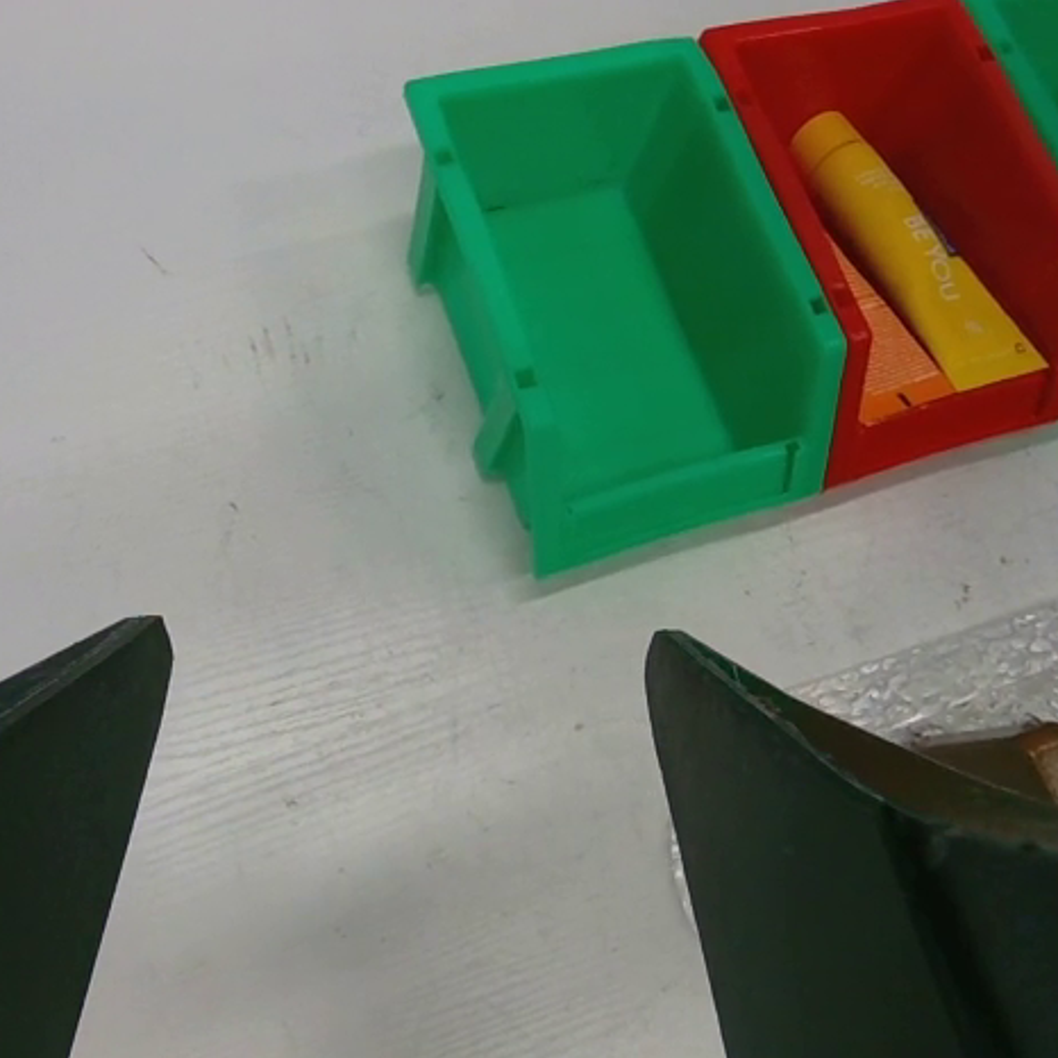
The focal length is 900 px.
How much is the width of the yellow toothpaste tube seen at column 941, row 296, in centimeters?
3.1 centimeters
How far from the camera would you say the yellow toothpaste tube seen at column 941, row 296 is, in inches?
14.3 inches
